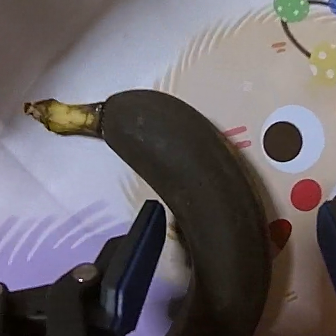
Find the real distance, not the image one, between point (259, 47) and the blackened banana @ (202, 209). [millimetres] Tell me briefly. The 3D distance between point (259, 47) and the blackened banana @ (202, 209) comes to 75mm.
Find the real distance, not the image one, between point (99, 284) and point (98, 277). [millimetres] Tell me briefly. The 3D distance between point (99, 284) and point (98, 277) comes to 2mm.
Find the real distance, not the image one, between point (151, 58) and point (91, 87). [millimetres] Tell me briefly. The 3D distance between point (151, 58) and point (91, 87) comes to 29mm.
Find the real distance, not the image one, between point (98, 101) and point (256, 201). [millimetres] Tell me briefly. The 3D distance between point (98, 101) and point (256, 201) comes to 78mm.
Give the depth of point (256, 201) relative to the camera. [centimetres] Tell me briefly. From the lens, point (256, 201) is about 11.8cm away.
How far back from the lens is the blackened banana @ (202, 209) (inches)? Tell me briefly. The estimated depth of the blackened banana @ (202, 209) from the camera is 4.6in.
